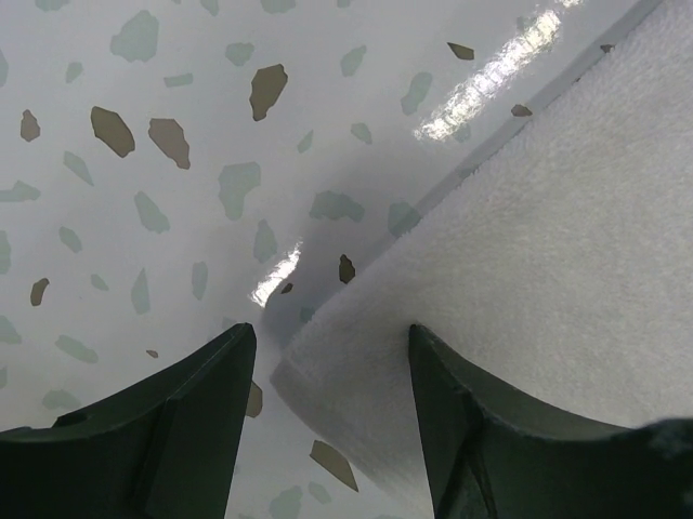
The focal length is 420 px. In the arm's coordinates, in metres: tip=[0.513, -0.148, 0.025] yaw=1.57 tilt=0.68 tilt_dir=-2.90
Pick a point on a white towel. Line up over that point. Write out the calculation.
White towel: at (549, 269)
Going straight down, the gripper lands at: (333, 326)
Error right in the image: about 0.072 m
Error up in the image: about 0.024 m
Image right, in the arm's axes = (cos(yaw), sin(yaw)) = (cos(1.57), sin(1.57)) = (0.001, 1.000)
Image up, in the arm's axes = (-sin(yaw), cos(yaw)) = (-1.000, 0.001)
Move = error right * image right + error up * image up = 0.072 * (0.001, 1.000) + 0.024 * (-1.000, 0.001) = (-0.024, 0.072) m
Goal = tip + move = (0.513, -0.148) + (-0.024, 0.072) = (0.489, -0.076) m
Length of the move = sqrt((-0.024)^2 + 0.072^2) = 0.076 m
Lined up before the move (within 0.02 m)? 0.076 >= 0.02, so no
